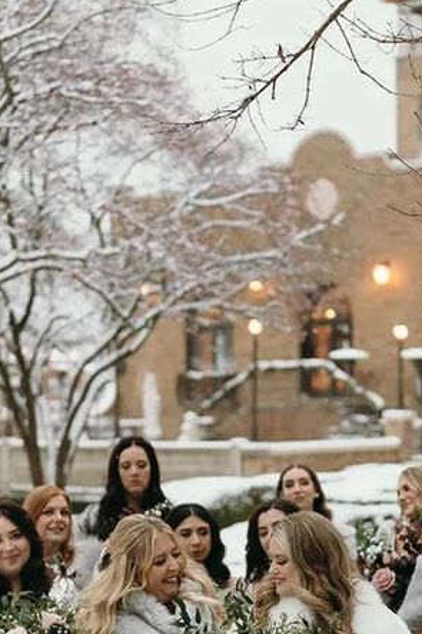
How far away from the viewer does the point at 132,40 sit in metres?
19.9

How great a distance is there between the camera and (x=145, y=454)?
8616 millimetres

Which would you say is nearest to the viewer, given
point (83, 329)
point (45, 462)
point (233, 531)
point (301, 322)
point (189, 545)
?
point (189, 545)

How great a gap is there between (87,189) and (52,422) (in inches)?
339

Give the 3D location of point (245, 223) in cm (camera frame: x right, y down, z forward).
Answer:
(61, -163, 2663)

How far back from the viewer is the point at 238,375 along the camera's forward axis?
47.1m

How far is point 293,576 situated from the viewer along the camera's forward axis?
5.30m

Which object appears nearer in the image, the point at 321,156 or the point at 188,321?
the point at 188,321

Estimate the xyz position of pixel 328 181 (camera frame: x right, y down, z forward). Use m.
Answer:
(3.72, -4.29, 47.73)

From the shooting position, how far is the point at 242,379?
45.9 m

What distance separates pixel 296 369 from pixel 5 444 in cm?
1429

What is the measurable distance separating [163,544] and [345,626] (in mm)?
720

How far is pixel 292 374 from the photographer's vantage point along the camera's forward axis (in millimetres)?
46186

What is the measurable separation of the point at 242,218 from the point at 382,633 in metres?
24.6

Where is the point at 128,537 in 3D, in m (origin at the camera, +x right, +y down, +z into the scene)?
(-0.30, 0.79, 5.31)

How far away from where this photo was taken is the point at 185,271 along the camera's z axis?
24410 millimetres

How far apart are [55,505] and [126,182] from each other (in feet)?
53.5

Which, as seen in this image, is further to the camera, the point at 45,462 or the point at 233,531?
the point at 45,462

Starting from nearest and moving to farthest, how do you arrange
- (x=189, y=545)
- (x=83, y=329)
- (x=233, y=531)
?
(x=189, y=545), (x=233, y=531), (x=83, y=329)

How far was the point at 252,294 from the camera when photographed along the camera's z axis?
113ft

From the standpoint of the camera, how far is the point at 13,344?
78.0 feet

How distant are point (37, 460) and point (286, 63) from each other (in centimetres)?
1813

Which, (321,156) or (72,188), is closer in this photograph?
(72,188)
